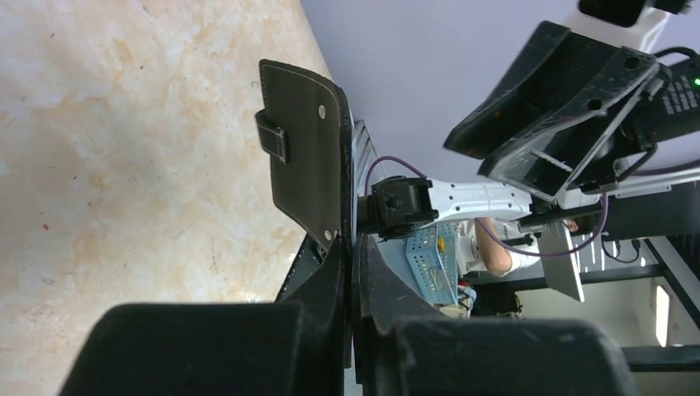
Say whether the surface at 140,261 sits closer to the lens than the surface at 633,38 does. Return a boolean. False
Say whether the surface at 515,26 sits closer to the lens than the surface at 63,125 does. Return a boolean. False
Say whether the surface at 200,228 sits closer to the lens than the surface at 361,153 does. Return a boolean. True
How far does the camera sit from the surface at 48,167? 0.220 metres.
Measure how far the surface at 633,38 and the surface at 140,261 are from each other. 0.373 metres.
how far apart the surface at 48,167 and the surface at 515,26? 0.688 metres.
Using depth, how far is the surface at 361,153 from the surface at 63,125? 0.573 metres.
